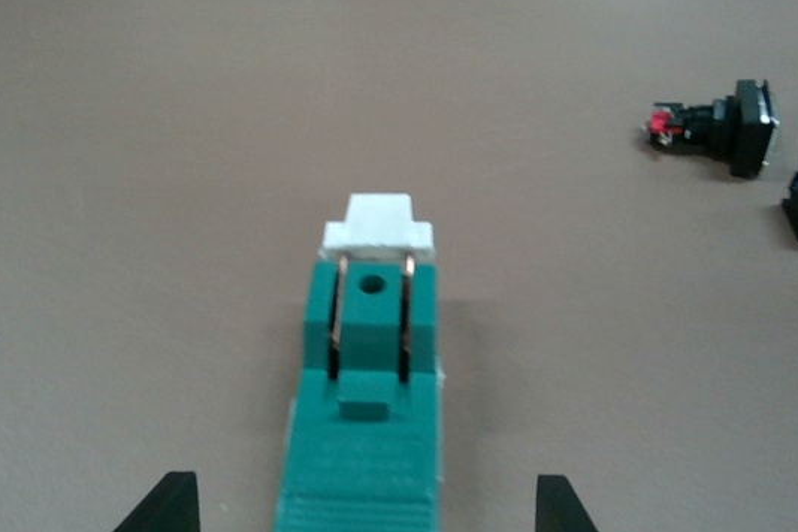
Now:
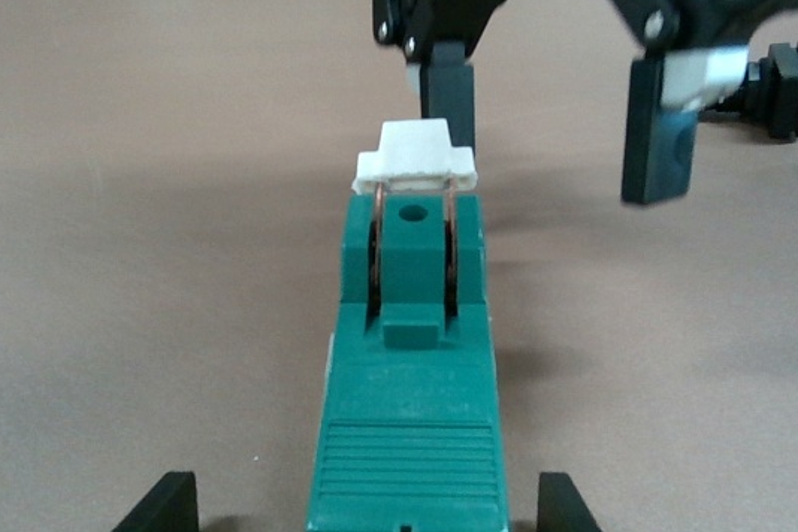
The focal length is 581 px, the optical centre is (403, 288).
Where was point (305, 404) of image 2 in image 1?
[271, 452]
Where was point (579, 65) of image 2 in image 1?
[556, 82]
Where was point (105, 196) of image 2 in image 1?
[85, 221]
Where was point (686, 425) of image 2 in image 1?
[614, 481]
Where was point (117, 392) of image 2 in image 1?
[97, 435]
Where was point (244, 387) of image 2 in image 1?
[215, 433]
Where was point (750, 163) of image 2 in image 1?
[708, 203]
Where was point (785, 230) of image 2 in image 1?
[731, 279]
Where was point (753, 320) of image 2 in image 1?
[689, 375]
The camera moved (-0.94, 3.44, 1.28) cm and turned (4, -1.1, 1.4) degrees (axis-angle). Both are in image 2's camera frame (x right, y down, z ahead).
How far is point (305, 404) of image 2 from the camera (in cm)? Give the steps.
Same point in image 1: (271, 452)
Lens distortion: small
Corrected for the turn = (271, 452) rotated by (-4, 1.1, -1.4) degrees = (284, 499)
Parallax in y = 499 - 404 = 95 px
Pixels from centre = 499 - 288 = 211 px
Depth = (focal length · move down - pixels from centre · move ahead) / parallax = (581 · 3.44 - 211 · 1.28) / 95 = (1998.64 - 270.08) / 95 = 1728.56 / 95 = 18.2 cm
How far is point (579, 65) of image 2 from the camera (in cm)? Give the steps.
Same point in image 1: (556, 82)
Lens distortion: small
Corrected for the turn = (556, 82) rotated by (-4, 1.1, -1.4) degrees = (560, 122)
Parallax in y = 122 - 65 = 57 px
Pixels from centre = 122 - 288 = -166 px
Depth = (focal length · move down - pixels from centre · move ahead) / parallax = (581 · 3.44 - (-166) · 1.28) / 57 = (1998.64 - (-212.48)) / 57 = 2211.12 / 57 = 38.8 cm
